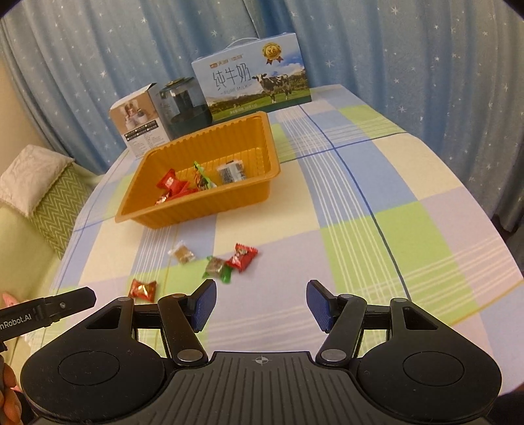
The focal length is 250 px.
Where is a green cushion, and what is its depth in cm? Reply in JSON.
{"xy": [55, 214], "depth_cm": 94.2}
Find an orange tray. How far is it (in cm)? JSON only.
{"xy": [244, 138], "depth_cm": 46.9}
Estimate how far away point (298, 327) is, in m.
0.23
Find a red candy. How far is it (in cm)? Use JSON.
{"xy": [244, 254], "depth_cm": 29.7}
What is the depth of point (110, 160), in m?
1.22
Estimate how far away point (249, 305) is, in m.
0.27
